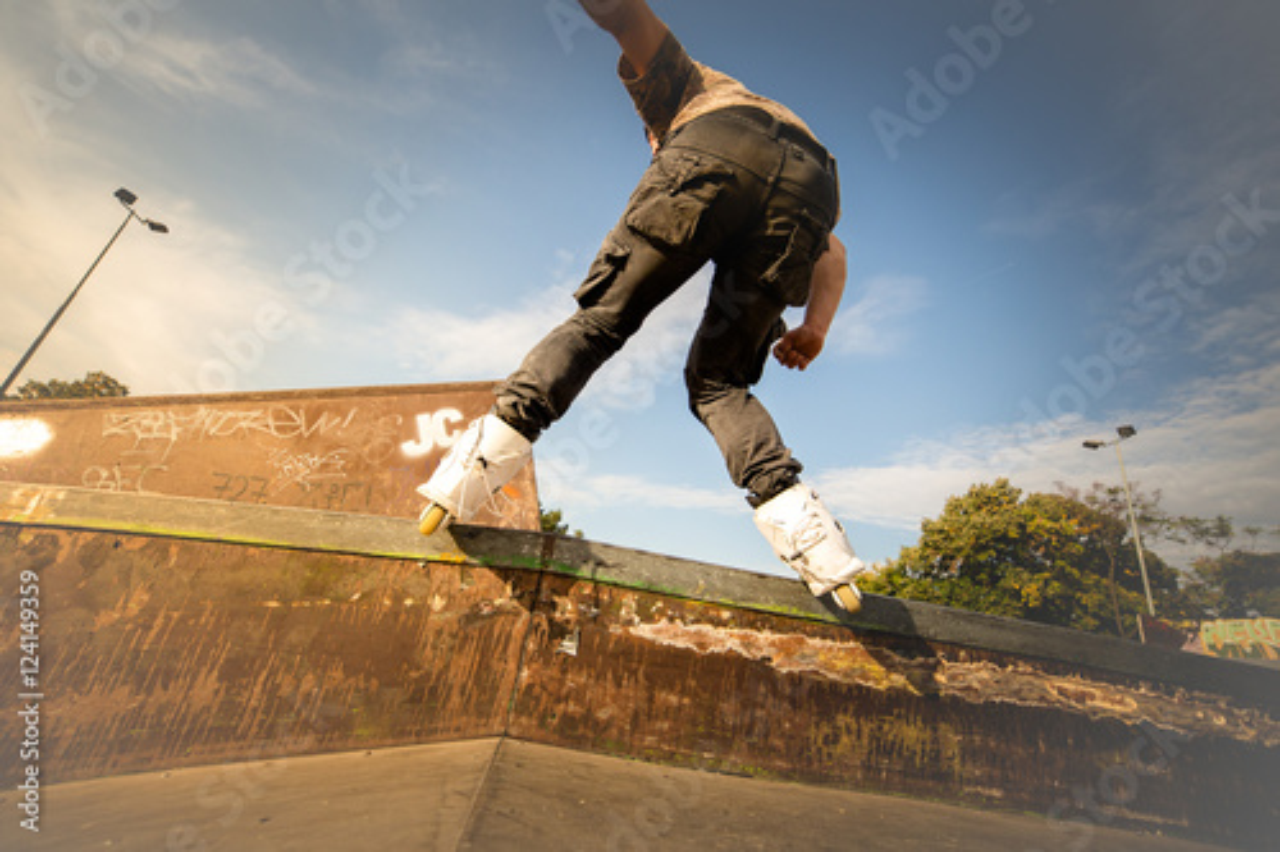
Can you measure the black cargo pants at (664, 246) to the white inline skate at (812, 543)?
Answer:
About 0.7 metres
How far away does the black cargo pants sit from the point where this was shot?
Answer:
About 1.4 metres
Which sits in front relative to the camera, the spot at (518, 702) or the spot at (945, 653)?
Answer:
The spot at (518, 702)
